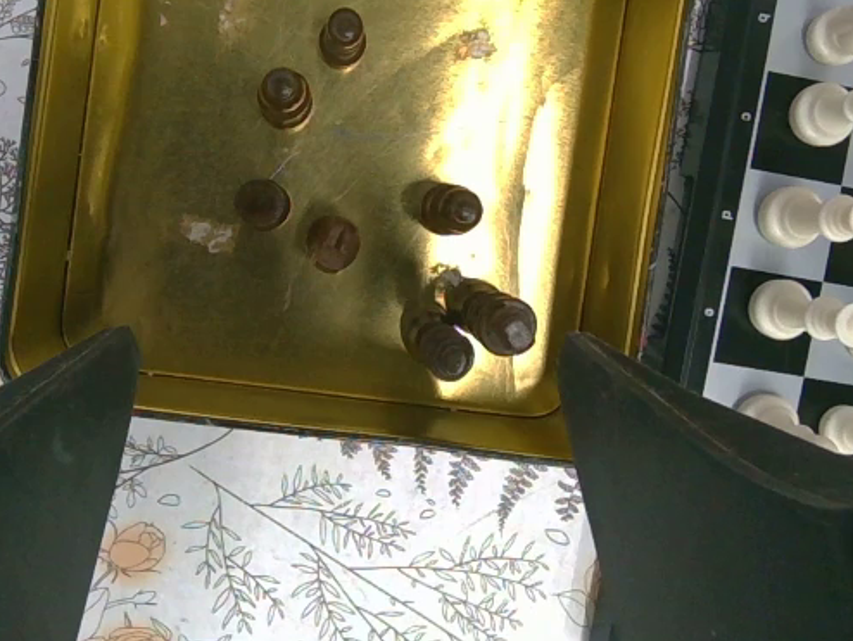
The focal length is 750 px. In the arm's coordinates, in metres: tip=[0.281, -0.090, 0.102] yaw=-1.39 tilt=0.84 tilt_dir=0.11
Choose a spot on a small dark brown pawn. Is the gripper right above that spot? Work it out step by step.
Small dark brown pawn: at (263, 203)
Going straight down, the gripper lands at: (332, 304)
Gap right in the picture ≈ -0.022 m
Gap up in the picture ≈ 0.031 m
Picture right, in the arm's axes = (cos(yaw), sin(yaw)) = (cos(-1.39), sin(-1.39)) = (0.180, -0.984)
Picture up, in the arm's axes = (-sin(yaw), cos(yaw)) = (0.984, 0.180)
Move = gap right · picture right + gap up · picture up = -0.022 · (0.180, -0.984) + 0.031 · (0.984, 0.180) = (0.027, 0.027) m
Goal = tip + move = (0.281, -0.090) + (0.027, 0.027) = (0.308, -0.063) m
Distance to move = √(0.027² + 0.027²) = 0.038 m
Lined up (within 0.02 m)? 0.038 ≥ 0.02, so no
